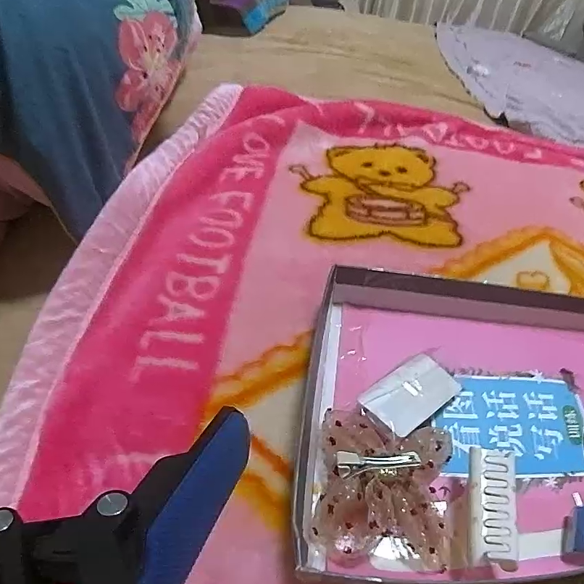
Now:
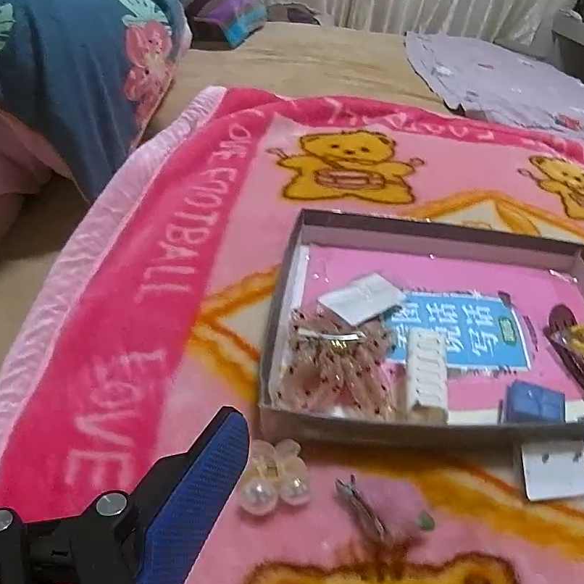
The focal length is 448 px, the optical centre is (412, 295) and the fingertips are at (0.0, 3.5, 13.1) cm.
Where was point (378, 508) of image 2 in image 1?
out of view
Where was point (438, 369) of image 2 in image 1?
[506, 506]
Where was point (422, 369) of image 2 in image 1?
[490, 508]
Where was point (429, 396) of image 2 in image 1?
[498, 545]
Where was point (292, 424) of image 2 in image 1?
[336, 582]
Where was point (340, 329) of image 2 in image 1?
[388, 445]
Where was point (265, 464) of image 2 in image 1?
out of view
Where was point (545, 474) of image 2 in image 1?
out of view
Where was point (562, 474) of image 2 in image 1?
out of view
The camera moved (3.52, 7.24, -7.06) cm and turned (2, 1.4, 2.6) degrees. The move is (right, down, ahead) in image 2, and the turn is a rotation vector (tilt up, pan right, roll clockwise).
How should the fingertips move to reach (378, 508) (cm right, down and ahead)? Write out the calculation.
Same point in image 1: out of view, so can't triangulate
Depth by eye ≈ 21.6 cm
Right of the camera ≈ -1.8 cm
Down from the camera ≈ 11.3 cm
From the fingertips = (right, down, depth) - fingertips = (-1.8, 11.3, 21.6) - (0.0, 3.5, 13.1) = (-1.8, 7.8, 8.5) cm
Would closing now pinch that exact spot? no
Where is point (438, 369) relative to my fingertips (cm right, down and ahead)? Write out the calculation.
Same point in image 1: (506, 506)
Lens distortion: too large to triangulate
Depth by eye ≈ 28.9 cm
Right of the camera = (x - centre x) * depth / focal length = (438 - 412) * 28.9 / 448 = 1.7 cm
Down from the camera = (y - centre y) * depth / focal length = (369 - 295) * 28.9 / 448 = 4.8 cm
From the fingertips = (right, down, depth) - fingertips = (1.7, 4.8, 28.9) - (0.0, 3.5, 13.1) = (1.7, 1.3, 15.8) cm
Would closing now pinch that exact spot? no
